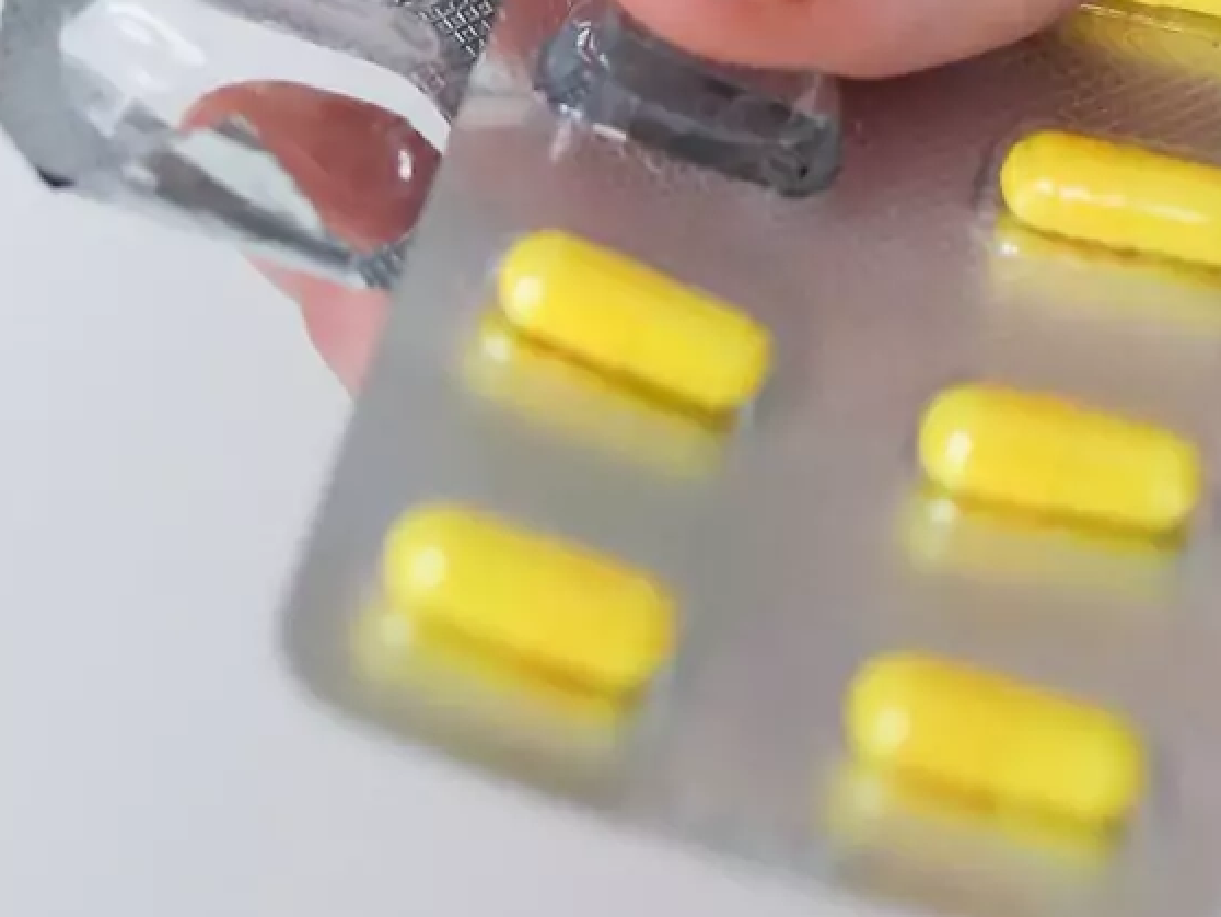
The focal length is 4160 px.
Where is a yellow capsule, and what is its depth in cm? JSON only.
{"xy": [528, 598], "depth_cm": 21.6}
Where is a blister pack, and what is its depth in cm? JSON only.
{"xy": [856, 357], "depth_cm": 23.6}
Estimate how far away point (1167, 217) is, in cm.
24.2
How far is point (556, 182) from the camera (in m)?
0.237
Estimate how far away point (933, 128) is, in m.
0.248
